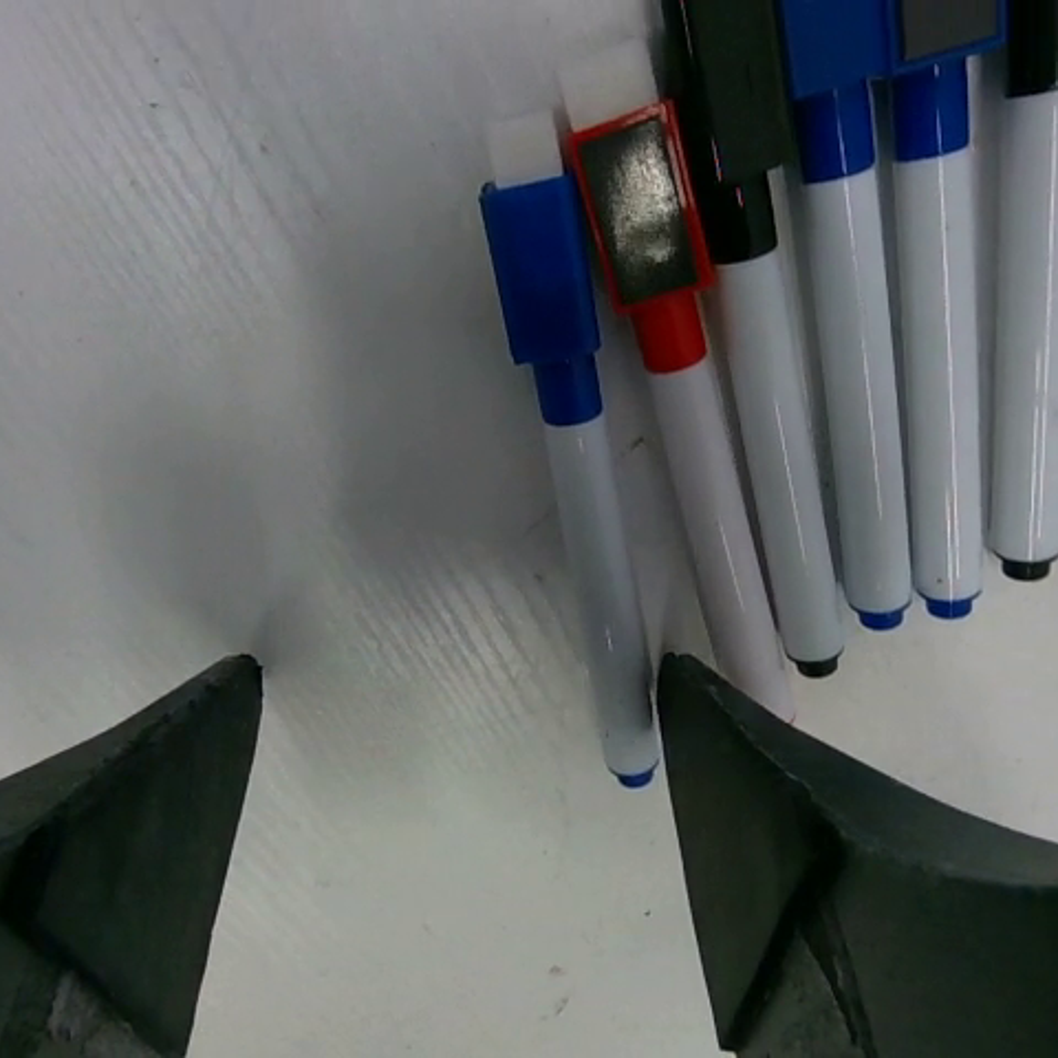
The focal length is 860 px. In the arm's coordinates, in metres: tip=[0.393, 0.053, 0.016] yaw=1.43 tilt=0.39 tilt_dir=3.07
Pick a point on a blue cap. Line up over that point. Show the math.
Blue cap: pixel (534, 230)
Spot straight below the gripper: (471, 661)
Error right in the image: about 0.010 m
Error up in the image: about 0.074 m
Image right, in the arm's axes = (cos(yaw), sin(yaw)) = (cos(1.43), sin(1.43)) = (0.140, 0.990)
Image up, in the arm's axes = (-sin(yaw), cos(yaw)) = (-0.990, 0.140)
Move = error right * image right + error up * image up = 0.010 * (0.140, 0.990) + 0.074 * (-0.990, 0.140) = (-0.072, 0.020) m
Target = tip + move = (0.393, 0.053) + (-0.072, 0.020) = (0.321, 0.073) m
Distance to move = sqrt((-0.072)^2 + 0.020^2) = 0.075 m
Lined up already (within 0.02 m)? 0.075 >= 0.02, so no
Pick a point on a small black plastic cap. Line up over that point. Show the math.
Small black plastic cap: pixel (1048, 49)
Spot straight below the gripper: (471, 661)
Error right in the image: about 0.071 m
Error up in the image: about 0.095 m
Image right, in the arm's axes = (cos(yaw), sin(yaw)) = (cos(1.43), sin(1.43)) = (0.140, 0.990)
Image up, in the arm's axes = (-sin(yaw), cos(yaw)) = (-0.990, 0.140)
Move = error right * image right + error up * image up = 0.071 * (0.140, 0.990) + 0.095 * (-0.990, 0.140) = (-0.084, 0.084) m
Target = tip + move = (0.393, 0.053) + (-0.084, 0.084) = (0.309, 0.137) m
Distance to move = sqrt((-0.084)^2 + 0.084^2) = 0.119 m
Lined up already (within 0.02 m)? 0.119 >= 0.02, so no
